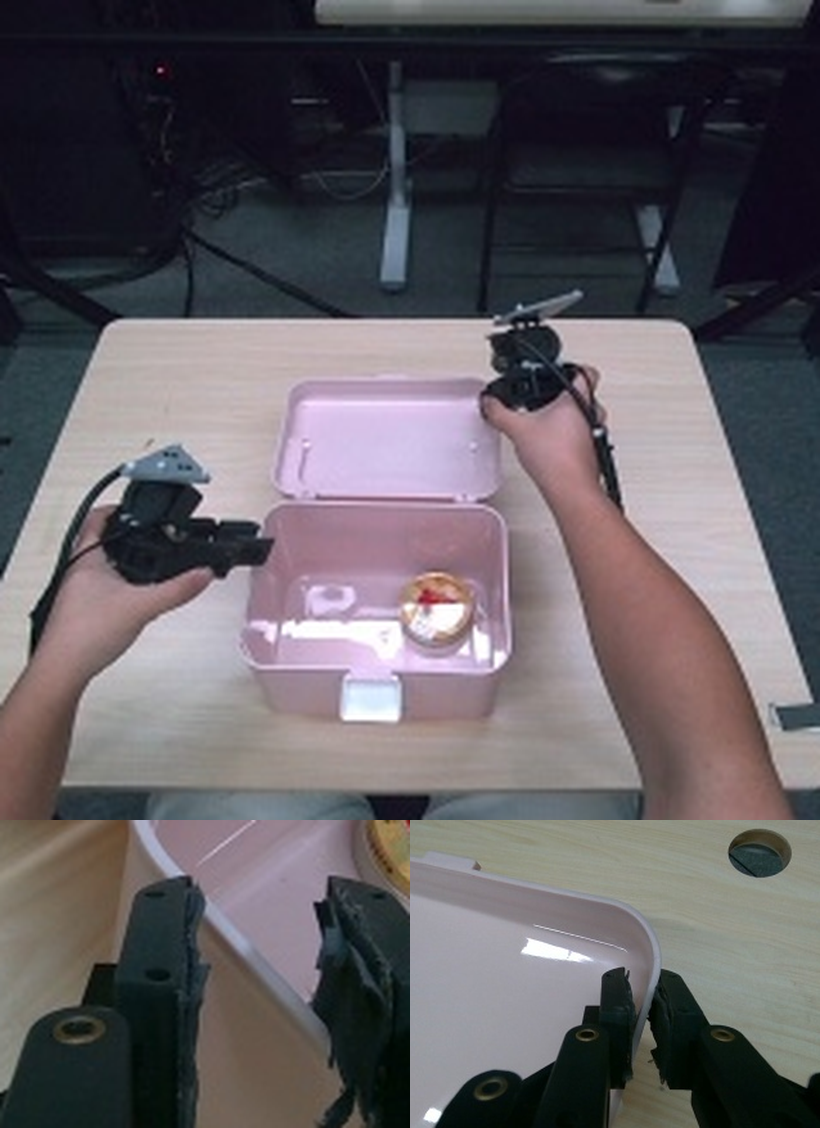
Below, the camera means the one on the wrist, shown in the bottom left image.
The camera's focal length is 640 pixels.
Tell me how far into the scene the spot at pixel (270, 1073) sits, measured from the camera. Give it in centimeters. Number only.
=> 12.9
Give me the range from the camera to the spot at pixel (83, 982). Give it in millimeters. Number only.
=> 228
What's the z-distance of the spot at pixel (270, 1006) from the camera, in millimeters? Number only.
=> 102
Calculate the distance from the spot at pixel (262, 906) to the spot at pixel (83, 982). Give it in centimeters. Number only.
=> 7.6
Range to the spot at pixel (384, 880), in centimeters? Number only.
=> 24.5
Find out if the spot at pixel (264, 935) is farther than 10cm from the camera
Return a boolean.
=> True
